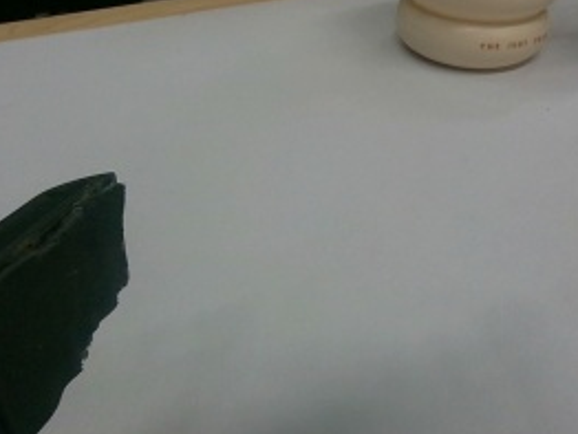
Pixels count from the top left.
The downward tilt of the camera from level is 45 degrees.
